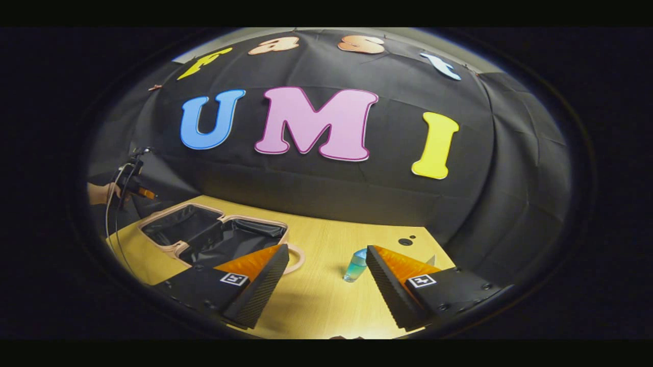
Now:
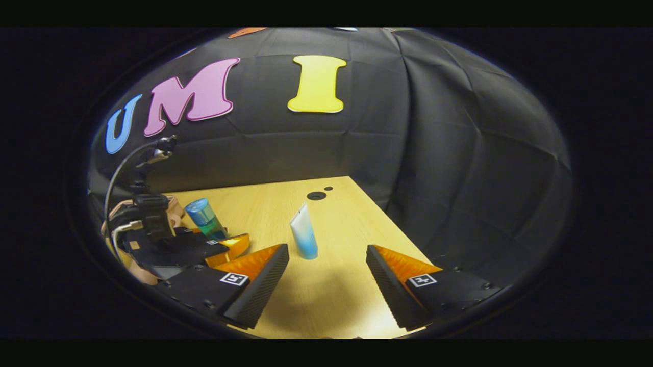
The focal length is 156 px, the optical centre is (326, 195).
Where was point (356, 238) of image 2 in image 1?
hidden
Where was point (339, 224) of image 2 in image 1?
hidden
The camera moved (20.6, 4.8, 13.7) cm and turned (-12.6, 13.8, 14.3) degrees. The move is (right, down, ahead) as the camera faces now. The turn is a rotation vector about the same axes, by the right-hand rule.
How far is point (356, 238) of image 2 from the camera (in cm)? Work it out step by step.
Same point in image 1: hidden, so can't triangulate
Depth by eye ≈ 26.4 cm
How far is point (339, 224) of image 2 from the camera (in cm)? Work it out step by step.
Same point in image 1: hidden, so can't triangulate
Depth by eye ≈ 30.4 cm
